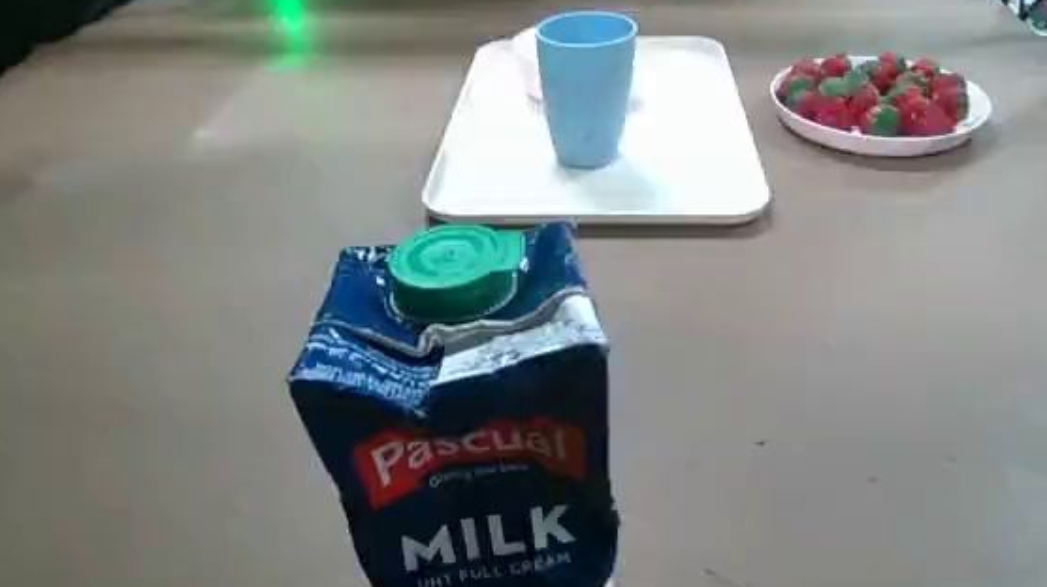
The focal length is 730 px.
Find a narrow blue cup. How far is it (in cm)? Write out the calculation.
Position in the image: (586, 47)
Opposite edges: (587, 12), (587, 168)
Size in pixels = 168 − 12 = 156 px
True size ≈ 12.1 cm
Depth = focal length × true size / size in pixels = 730 × 12.1 / 156 = 56.6 cm
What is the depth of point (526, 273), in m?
0.180
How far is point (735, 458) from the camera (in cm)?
37.8
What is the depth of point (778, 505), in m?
0.354
